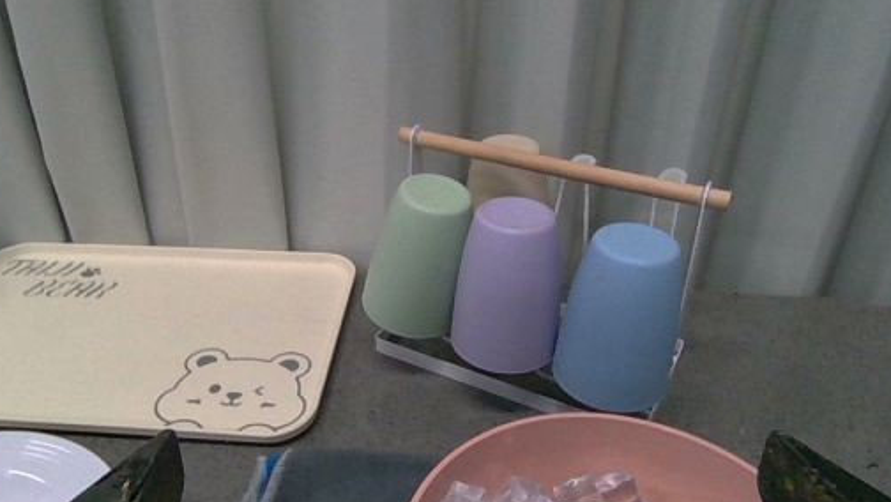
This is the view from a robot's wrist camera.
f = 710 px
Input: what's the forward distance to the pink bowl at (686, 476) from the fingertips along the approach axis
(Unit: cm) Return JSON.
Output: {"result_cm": 19.9}
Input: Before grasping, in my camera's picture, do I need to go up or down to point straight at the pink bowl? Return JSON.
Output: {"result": "down"}
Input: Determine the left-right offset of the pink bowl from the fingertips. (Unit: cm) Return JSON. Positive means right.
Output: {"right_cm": 14.5}
